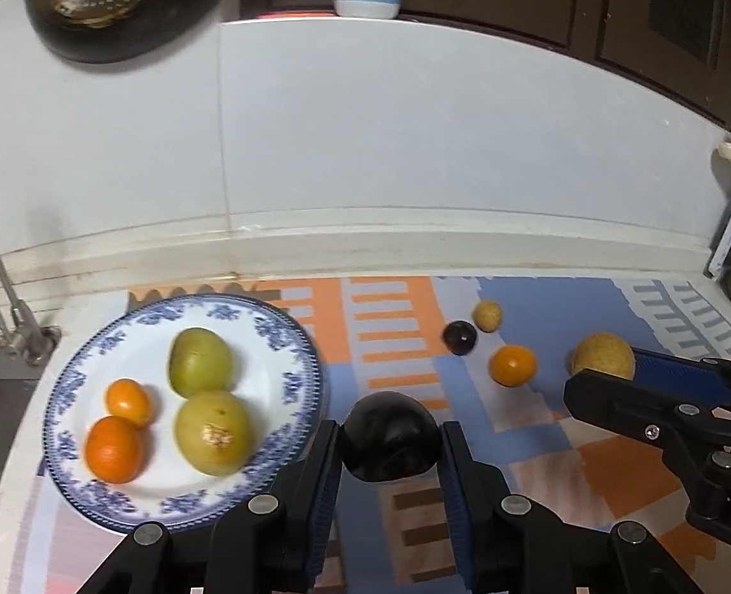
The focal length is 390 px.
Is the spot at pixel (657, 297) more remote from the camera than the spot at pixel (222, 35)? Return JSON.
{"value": true}
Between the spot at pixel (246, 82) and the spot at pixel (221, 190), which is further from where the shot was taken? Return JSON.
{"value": "spot at pixel (221, 190)"}
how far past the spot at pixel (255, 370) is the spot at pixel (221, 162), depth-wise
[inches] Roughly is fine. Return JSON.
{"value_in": 2}
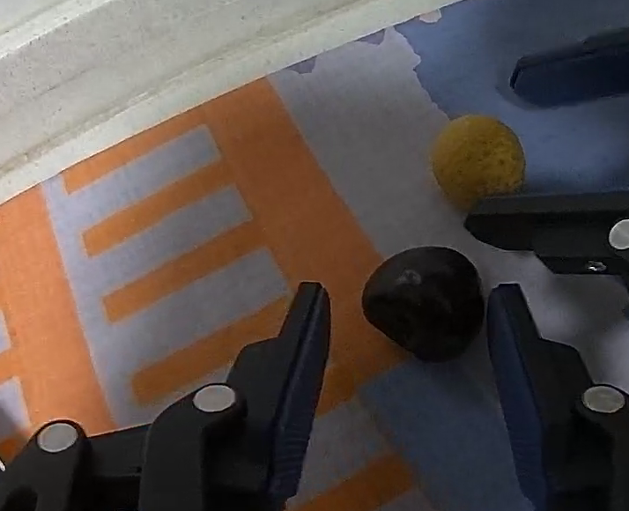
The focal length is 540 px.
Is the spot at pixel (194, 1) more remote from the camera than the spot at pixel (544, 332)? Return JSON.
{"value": true}
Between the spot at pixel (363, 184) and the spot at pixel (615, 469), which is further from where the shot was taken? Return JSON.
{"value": "spot at pixel (363, 184)"}
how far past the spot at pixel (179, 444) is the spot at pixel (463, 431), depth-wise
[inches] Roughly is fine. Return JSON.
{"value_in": 2}
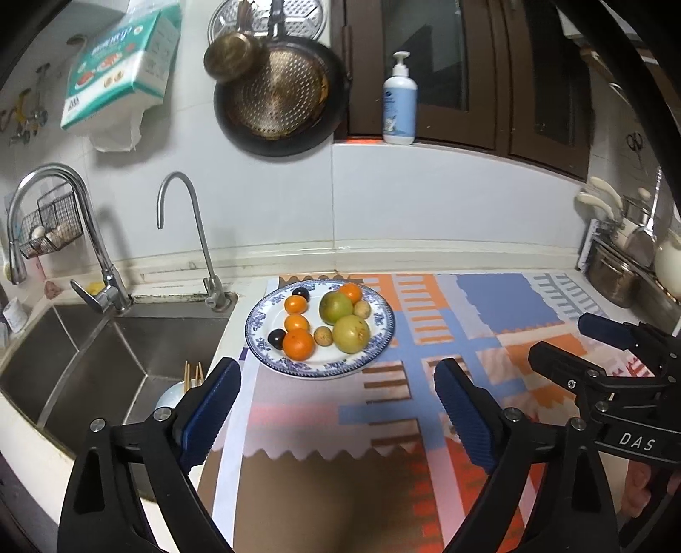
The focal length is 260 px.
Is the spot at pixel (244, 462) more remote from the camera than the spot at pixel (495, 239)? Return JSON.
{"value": false}
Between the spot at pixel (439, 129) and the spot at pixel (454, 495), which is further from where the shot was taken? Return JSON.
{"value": "spot at pixel (439, 129)"}
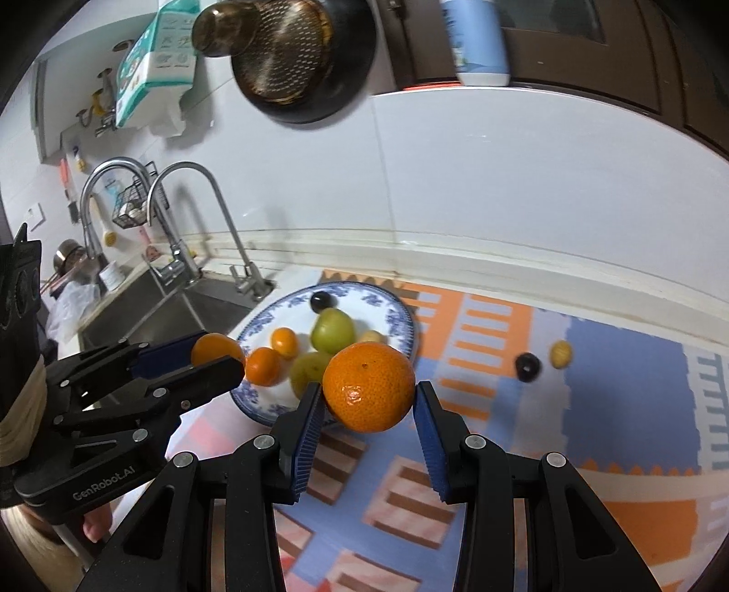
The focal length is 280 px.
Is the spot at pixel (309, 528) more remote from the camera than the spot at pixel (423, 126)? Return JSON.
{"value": false}
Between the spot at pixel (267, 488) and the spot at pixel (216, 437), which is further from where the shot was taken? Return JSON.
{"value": "spot at pixel (216, 437)"}
